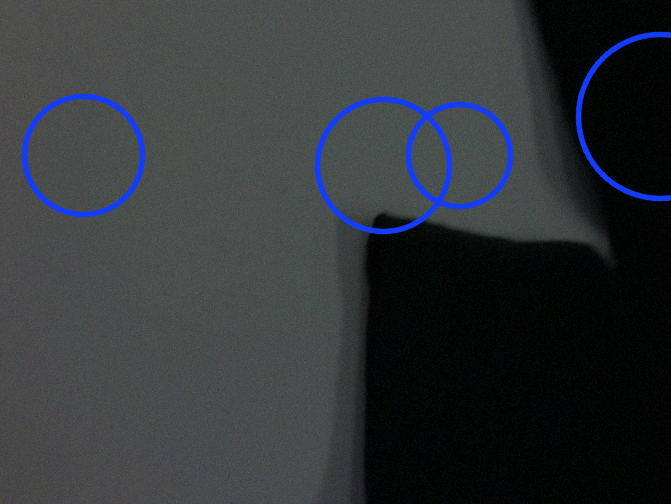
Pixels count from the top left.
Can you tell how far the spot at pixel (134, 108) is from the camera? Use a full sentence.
The spot at pixel (134, 108) sits 0.253 m from the camera.
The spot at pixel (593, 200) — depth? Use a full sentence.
From the viewpoint of this photo, the spot at pixel (593, 200) is 0.317 m away.
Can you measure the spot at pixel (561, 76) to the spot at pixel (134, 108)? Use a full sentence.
Between the spot at pixel (561, 76) and the spot at pixel (134, 108), the distance is 0.148 m.
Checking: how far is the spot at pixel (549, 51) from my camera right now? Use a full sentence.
Judging by eye, the spot at pixel (549, 51) is 0.336 m from the camera.
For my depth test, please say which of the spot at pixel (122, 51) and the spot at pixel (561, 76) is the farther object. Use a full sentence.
Between the spot at pixel (122, 51) and the spot at pixel (561, 76), the more distant from the lens is the spot at pixel (561, 76).
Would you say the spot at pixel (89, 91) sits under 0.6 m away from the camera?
Yes.
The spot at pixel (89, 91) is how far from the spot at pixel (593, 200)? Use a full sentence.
The estimated distance from the spot at pixel (89, 91) to the spot at pixel (593, 200) is 0.156 m.
